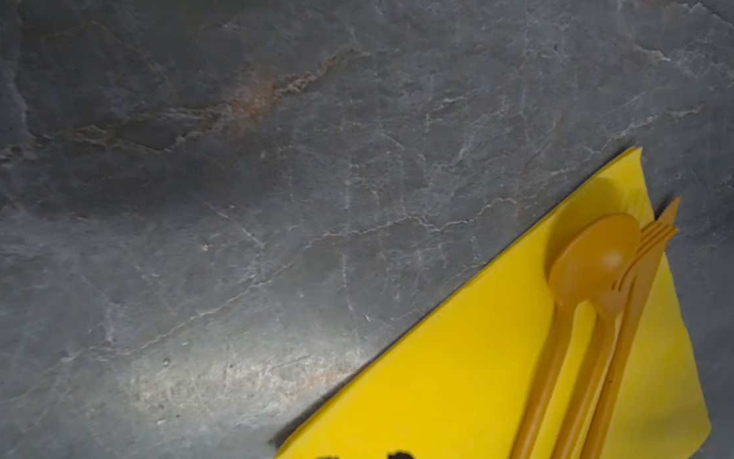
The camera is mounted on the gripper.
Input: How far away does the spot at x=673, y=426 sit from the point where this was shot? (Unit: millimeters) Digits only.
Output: 274
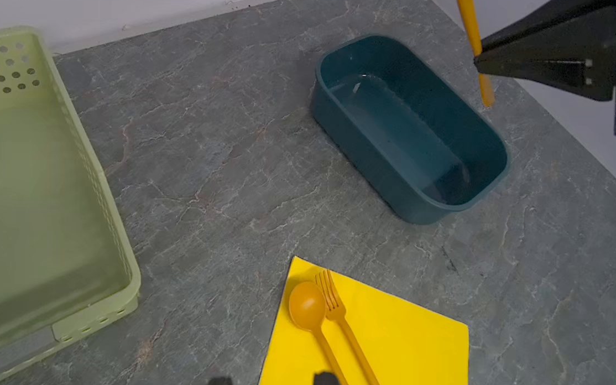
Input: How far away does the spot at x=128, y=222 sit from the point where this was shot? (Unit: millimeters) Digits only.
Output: 372
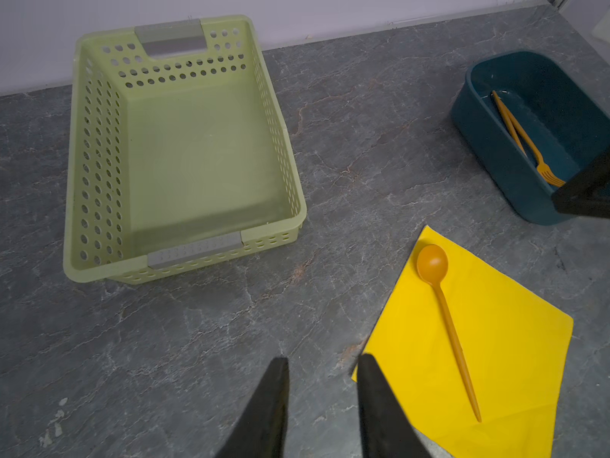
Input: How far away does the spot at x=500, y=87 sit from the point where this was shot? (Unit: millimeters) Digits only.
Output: 412
